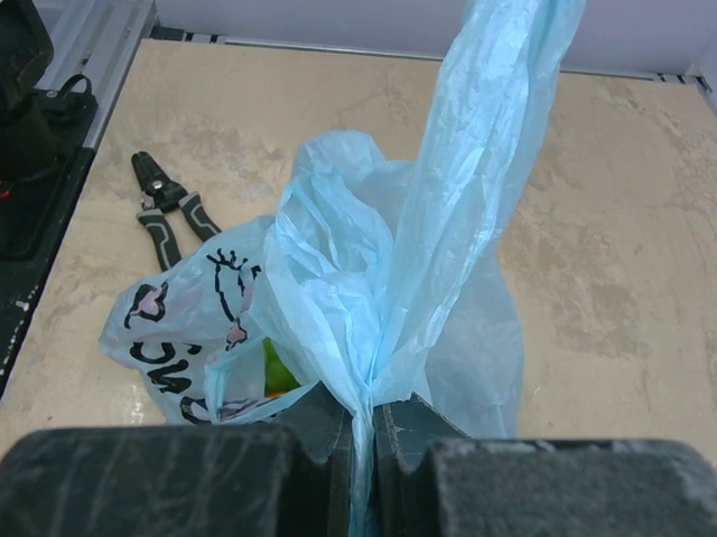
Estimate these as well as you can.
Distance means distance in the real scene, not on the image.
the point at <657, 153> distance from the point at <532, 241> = 22.6 cm
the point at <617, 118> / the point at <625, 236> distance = 19.0 cm
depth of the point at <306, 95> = 53.7 cm
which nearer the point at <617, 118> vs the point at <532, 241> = The point at <532, 241>
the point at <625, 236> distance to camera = 46.3 cm
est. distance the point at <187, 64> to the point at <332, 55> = 16.6 cm
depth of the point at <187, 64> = 54.9 cm
